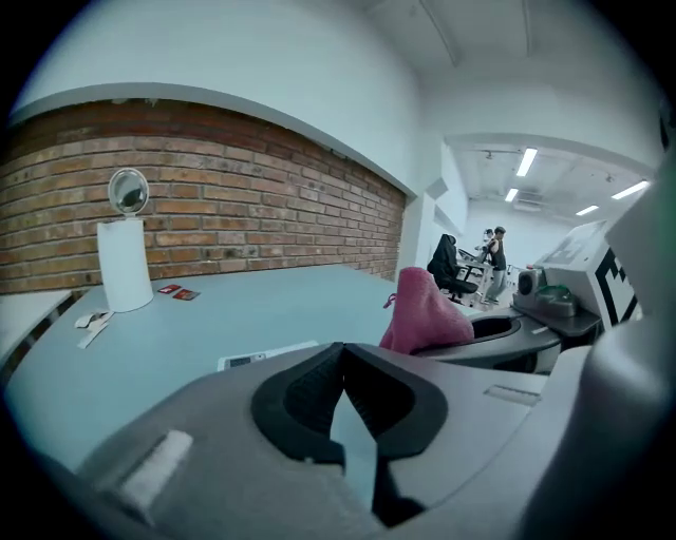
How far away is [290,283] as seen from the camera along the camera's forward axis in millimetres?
572

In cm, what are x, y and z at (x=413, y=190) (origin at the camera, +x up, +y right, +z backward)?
(68.2, 64.8, -131.1)

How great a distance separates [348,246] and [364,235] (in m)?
0.19

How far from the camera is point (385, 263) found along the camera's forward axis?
142.6cm

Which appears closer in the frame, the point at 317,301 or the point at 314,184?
the point at 317,301

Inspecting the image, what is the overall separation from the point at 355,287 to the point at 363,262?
1.985 ft

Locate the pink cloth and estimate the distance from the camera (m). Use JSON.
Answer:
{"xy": [424, 313], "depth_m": 0.106}

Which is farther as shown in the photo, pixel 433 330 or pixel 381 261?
pixel 381 261

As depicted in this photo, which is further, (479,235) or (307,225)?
(479,235)

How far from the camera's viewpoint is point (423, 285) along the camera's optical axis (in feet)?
0.37

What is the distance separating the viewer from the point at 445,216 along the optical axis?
2.23 meters

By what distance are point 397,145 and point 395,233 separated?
2.528 feet

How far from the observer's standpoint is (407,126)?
1.07 m

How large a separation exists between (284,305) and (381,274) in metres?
1.15

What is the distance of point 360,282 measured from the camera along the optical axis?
26.95 inches

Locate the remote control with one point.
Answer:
(258,357)

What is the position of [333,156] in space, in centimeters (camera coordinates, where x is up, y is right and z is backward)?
(61.3, -5.2, -80.0)

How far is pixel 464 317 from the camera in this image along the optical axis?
0.329 ft

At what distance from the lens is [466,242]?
3.66m
